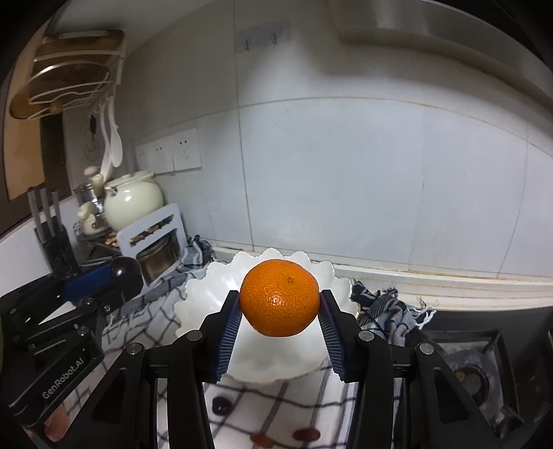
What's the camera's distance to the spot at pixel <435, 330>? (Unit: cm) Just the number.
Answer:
26.5
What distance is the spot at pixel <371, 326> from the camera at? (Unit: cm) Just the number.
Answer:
30.0
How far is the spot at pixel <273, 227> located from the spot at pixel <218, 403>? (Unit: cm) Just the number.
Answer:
34.0
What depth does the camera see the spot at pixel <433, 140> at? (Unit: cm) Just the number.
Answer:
25.5
